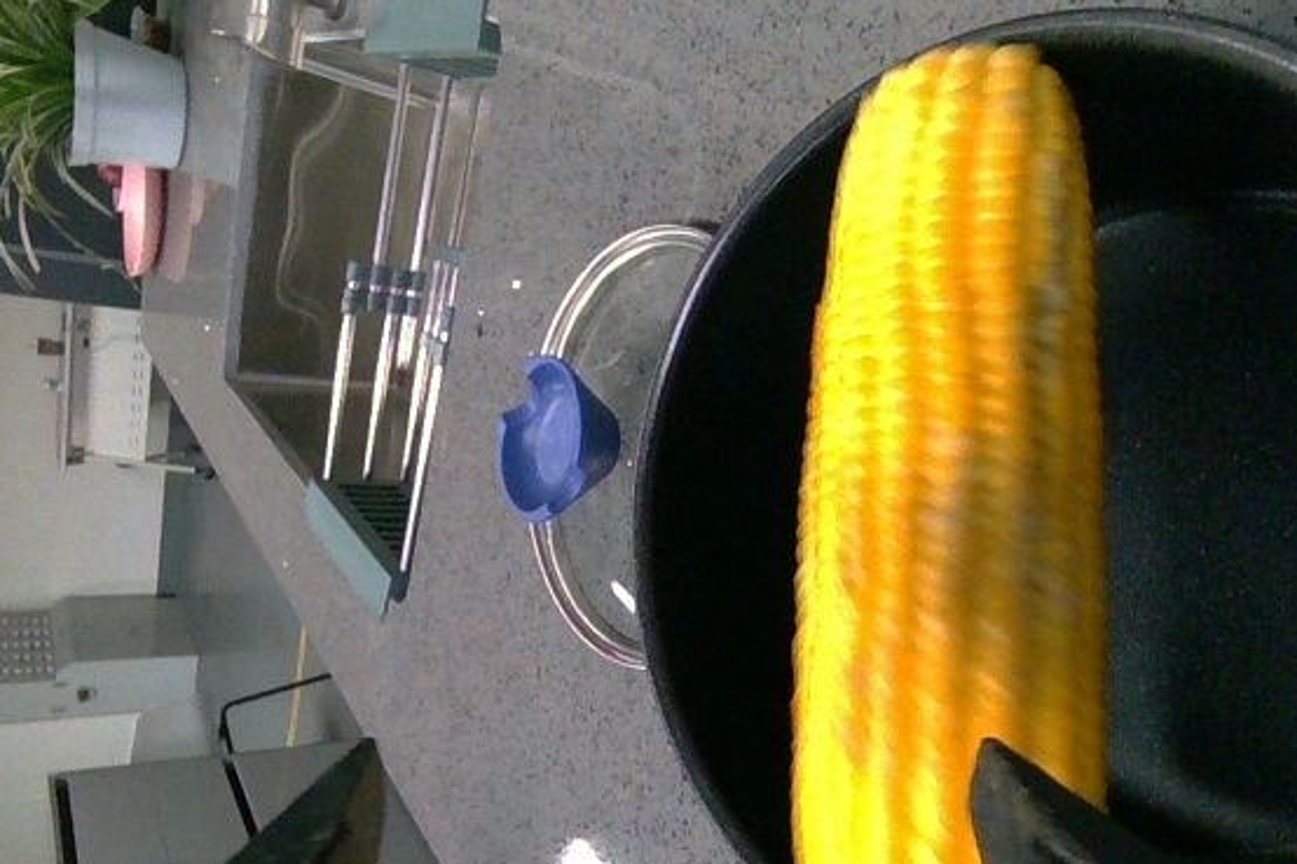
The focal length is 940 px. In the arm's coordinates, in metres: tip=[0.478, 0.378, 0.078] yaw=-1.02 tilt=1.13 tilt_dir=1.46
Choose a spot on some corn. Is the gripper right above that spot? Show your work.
Corn: pixel (951, 624)
Spot straight below the gripper: (1036, 728)
Error right in the picture ~ -0.009 m
Error up in the picture ~ 0.015 m
Picture right, in the arm's axes = (cos(yaw), sin(yaw)) = (cos(-1.02), sin(-1.02)) = (0.523, -0.852)
Picture up, in the arm's axes = (-sin(yaw), cos(yaw)) = (0.852, 0.523)
Move = error right * picture right + error up * picture up = -0.009 * (0.523, -0.852) + 0.015 * (0.852, 0.523) = (0.008, 0.016) m
Target = tip + move = (0.478, 0.378) + (0.008, 0.016) = (0.486, 0.394) m
Length of the move = sqrt(0.008**2 + 0.016**2) = 0.018 m
Lined up (within 0.02 m)? 0.018 < 0.02, so yes
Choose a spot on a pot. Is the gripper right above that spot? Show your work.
Pot: pixel (1202, 113)
Spot straight below the gripper: (1036, 728)
Error right in the picture ~ 0.009 m
Error up in the picture ~ 0.100 m
Picture right, in the arm's axes = (cos(yaw), sin(yaw)) = (cos(-1.02), sin(-1.02)) = (0.523, -0.852)
Picture up, in the arm's axes = (-sin(yaw), cos(yaw)) = (0.852, 0.523)
Move = error right * picture right + error up * picture up = 0.009 * (0.523, -0.852) + 0.100 * (0.852, 0.523) = (0.090, 0.045) m
Target = tip + move = (0.478, 0.378) + (0.090, 0.045) = (0.568, 0.423) m
Length of the move = sqrt(0.090**2 + 0.045**2) = 0.101 m
Lined up (within 0.02 m)? 0.101 >= 0.02, so no
